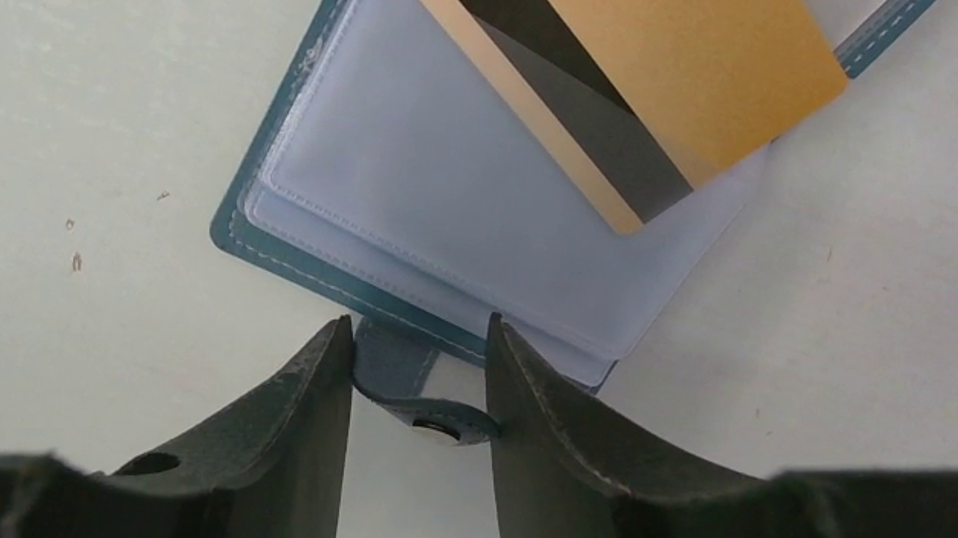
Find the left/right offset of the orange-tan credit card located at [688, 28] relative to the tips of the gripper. 0.052 m right
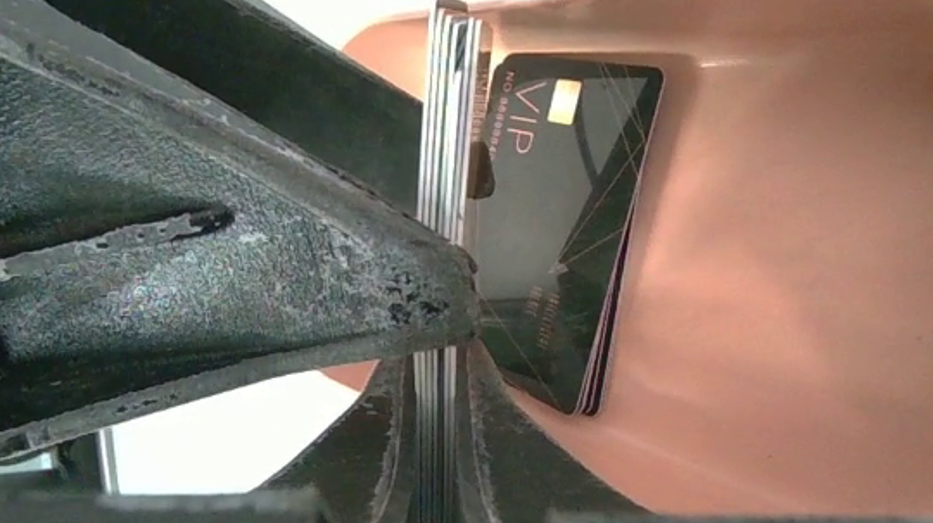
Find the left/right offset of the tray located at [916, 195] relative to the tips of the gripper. 0.087 m right
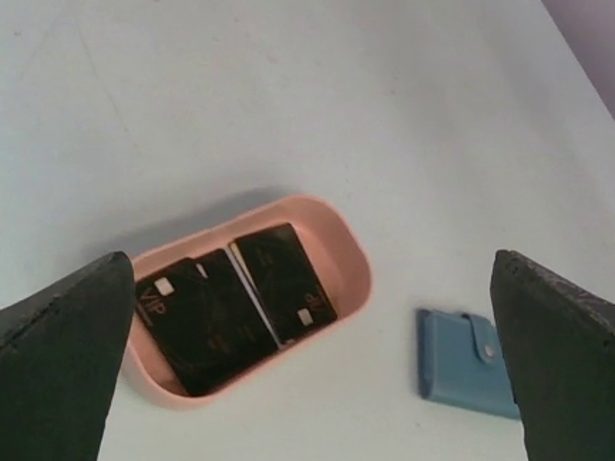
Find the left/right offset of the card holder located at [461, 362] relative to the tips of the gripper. 0.118 m right
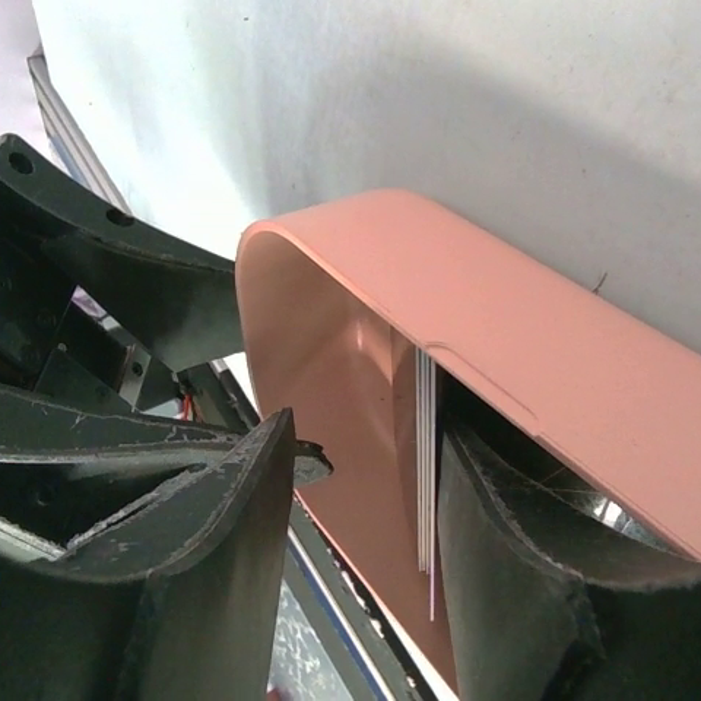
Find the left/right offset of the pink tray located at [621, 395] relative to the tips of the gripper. 0.043 m right
